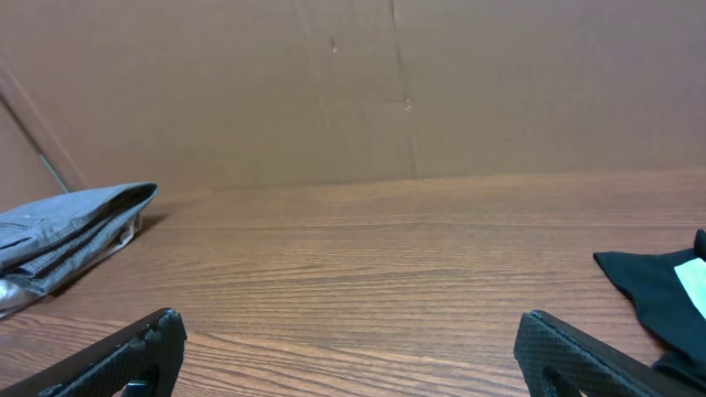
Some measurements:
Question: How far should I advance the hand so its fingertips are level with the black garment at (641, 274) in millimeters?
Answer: 199 millimeters

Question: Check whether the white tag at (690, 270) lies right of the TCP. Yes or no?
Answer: Yes

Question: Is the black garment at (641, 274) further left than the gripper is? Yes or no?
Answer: No

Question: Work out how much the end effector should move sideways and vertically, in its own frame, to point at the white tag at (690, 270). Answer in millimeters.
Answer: 291 millimeters right, 113 millimeters down

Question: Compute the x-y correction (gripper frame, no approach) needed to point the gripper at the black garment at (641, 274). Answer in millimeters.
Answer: 268 millimeters right, 130 millimeters down

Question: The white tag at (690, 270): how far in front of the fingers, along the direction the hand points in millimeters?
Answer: 181 millimeters

